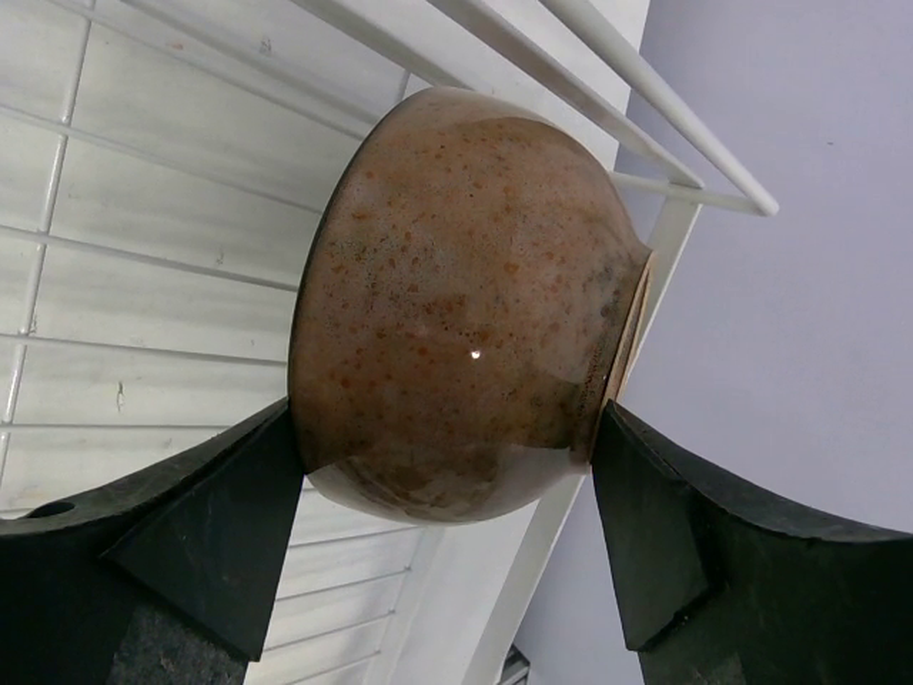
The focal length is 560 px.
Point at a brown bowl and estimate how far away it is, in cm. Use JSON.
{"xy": [474, 284], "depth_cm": 11.7}
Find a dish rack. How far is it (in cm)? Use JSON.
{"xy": [179, 136], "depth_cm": 18.5}
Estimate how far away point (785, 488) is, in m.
0.33
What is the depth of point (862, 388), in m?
0.29
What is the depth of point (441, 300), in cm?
11.6
